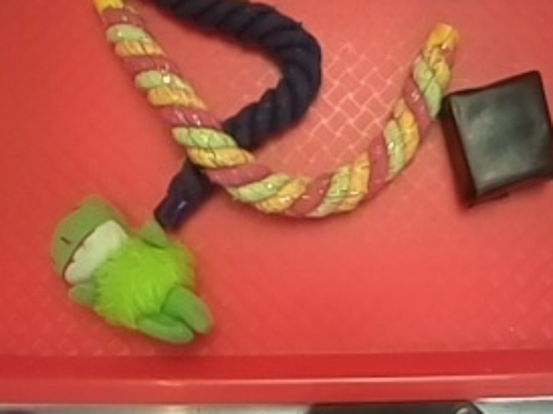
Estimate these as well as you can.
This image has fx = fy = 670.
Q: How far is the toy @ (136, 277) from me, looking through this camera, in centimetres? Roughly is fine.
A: It's 25 centimetres away.
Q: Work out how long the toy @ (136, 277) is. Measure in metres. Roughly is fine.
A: Roughly 0.06 metres.
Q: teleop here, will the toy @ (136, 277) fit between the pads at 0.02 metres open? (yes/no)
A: no
